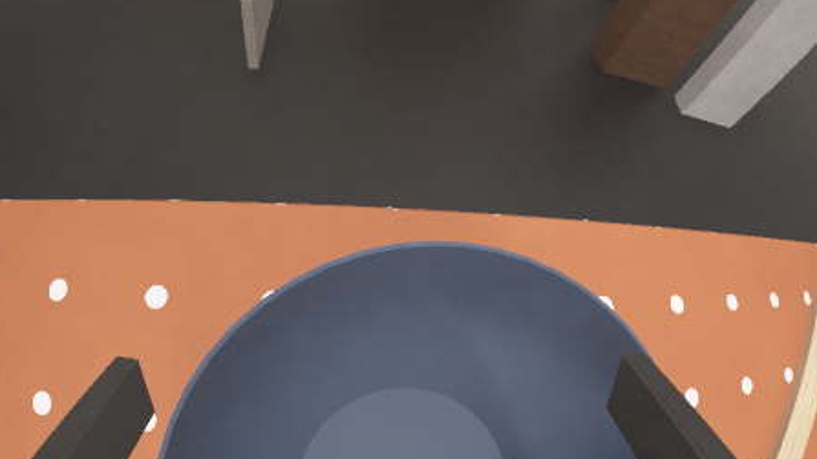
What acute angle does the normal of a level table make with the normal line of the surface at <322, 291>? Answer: 84 deg.
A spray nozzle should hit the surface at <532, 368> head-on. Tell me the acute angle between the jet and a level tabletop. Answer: 27 deg.
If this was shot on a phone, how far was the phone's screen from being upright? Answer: 62 deg.
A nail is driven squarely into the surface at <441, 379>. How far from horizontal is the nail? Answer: 41 deg.
